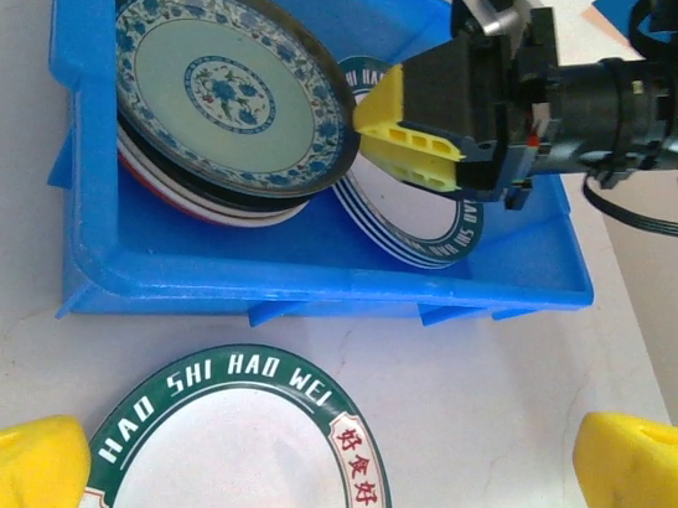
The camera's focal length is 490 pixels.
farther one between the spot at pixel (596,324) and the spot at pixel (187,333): The spot at pixel (596,324)
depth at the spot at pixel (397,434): 12.9 inches
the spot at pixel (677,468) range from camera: 2.7 inches
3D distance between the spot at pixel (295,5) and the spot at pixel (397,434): 12.0 inches
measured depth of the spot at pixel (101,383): 8.7 inches
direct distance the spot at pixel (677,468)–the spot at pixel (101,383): 8.7 inches
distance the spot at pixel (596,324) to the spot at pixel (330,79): 18.4 inches
